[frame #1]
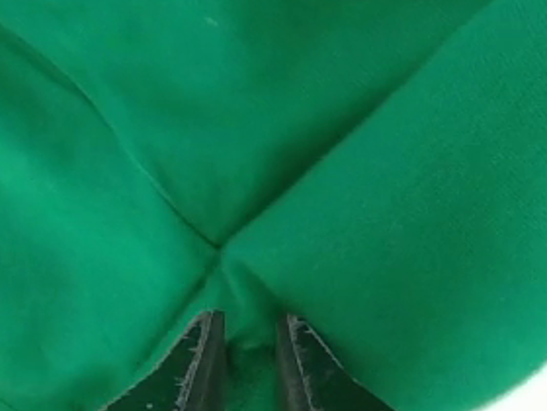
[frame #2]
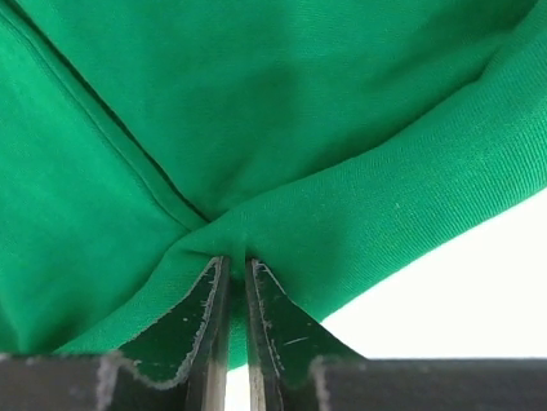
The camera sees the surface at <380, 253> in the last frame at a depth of 15 cm.
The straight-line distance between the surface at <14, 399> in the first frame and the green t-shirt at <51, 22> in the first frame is 11 cm.
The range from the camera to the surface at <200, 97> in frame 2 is 15 cm.
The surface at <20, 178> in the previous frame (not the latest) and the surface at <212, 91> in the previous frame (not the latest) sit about 5 cm from each other.
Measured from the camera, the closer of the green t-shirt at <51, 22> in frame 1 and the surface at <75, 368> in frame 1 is the green t-shirt at <51, 22> in frame 1.
